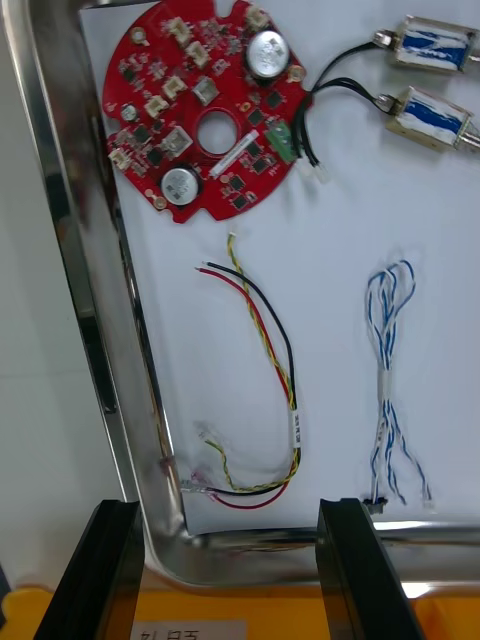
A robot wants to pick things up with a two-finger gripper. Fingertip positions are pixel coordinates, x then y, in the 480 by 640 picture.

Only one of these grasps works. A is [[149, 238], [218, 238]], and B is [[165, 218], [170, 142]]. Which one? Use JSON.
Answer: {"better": "B", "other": "misses"}

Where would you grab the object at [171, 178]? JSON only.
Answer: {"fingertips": [[142, 186], [221, 182]]}

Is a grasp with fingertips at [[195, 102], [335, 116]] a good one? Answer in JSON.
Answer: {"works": false, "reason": "slips"}

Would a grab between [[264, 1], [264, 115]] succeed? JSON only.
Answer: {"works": true}

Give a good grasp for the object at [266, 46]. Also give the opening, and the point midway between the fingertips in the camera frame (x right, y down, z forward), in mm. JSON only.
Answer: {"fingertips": [[224, 34], [303, 86]], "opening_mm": 39, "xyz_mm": [14, -108, 164]}

